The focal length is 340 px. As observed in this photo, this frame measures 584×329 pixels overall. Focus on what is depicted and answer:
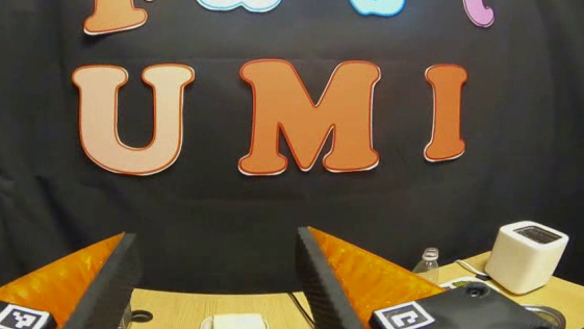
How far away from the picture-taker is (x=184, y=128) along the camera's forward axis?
2.427ft

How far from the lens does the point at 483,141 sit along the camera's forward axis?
0.942 meters

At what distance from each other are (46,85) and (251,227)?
26.48 inches

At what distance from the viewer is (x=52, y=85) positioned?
0.669m

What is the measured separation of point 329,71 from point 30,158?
2.663 ft

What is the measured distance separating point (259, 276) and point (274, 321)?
0.662ft

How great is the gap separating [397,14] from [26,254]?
1.263 meters

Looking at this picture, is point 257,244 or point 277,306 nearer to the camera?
point 277,306

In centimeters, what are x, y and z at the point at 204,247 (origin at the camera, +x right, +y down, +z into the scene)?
(-20.3, 24.2, 79.5)

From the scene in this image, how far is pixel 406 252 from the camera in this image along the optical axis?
932 mm

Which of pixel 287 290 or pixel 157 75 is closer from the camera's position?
pixel 157 75

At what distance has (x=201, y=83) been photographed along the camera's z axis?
73.7 cm

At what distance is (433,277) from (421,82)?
568mm

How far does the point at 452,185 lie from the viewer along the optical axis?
93.4 centimetres

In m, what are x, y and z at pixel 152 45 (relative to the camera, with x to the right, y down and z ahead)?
(-0.336, -0.324, 0.707)

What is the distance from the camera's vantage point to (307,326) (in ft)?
2.102

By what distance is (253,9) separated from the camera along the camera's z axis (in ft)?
2.445

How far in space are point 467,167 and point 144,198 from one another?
0.919 metres

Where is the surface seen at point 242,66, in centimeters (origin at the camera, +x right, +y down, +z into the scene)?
(-11.5, -26.4, 75.0)

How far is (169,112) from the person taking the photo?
2.387 ft

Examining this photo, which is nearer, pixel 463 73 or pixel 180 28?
pixel 180 28
